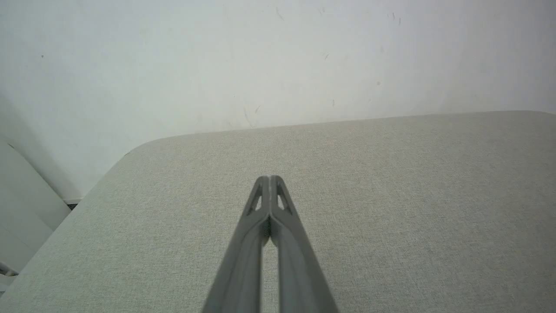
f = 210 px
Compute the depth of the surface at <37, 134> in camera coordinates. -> 67.5cm
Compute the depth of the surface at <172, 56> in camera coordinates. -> 55.0cm
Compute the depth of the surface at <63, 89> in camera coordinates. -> 59.2cm
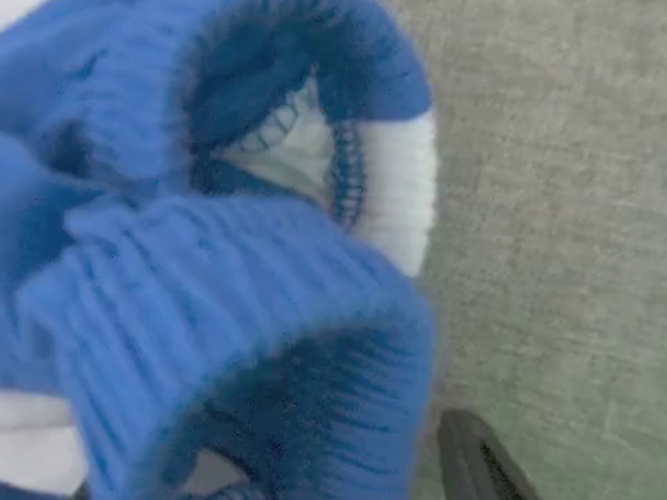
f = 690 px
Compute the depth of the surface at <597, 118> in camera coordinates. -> 10.2cm
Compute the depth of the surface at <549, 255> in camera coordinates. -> 10.2cm
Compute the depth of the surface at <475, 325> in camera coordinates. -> 10.3cm
